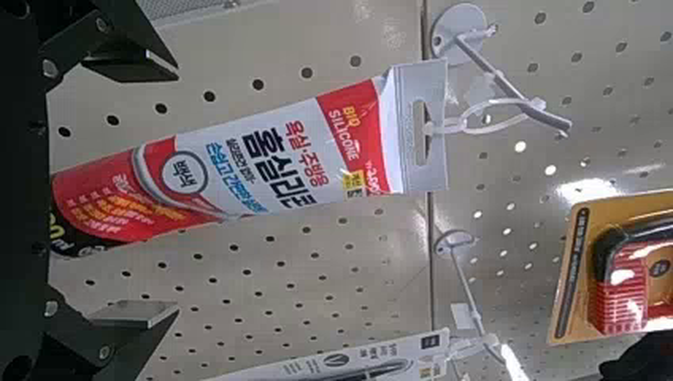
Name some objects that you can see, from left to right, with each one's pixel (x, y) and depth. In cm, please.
1. white metal display hook: [453, 240]; 30.0 cm
2. white metal display hook: [459, 34]; 19.9 cm

